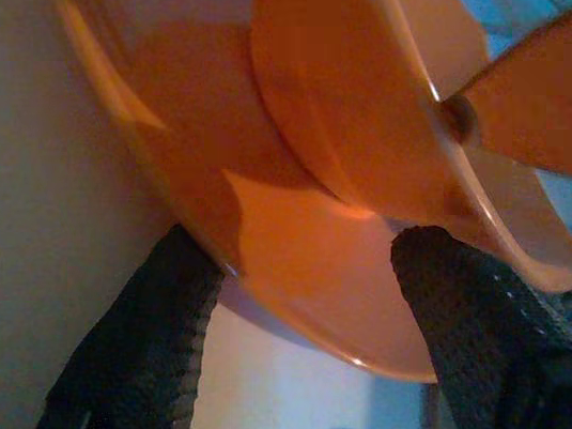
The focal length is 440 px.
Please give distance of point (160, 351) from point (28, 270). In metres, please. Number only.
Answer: 0.034
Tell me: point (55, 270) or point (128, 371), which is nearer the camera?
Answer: point (128, 371)
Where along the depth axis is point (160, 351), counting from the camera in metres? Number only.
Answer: 0.064
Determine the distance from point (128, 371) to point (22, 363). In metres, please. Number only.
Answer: 0.027
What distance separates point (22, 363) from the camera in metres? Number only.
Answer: 0.073
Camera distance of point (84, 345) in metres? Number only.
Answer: 0.062
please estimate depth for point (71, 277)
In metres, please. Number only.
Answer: 0.082
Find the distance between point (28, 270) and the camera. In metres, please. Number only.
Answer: 0.078
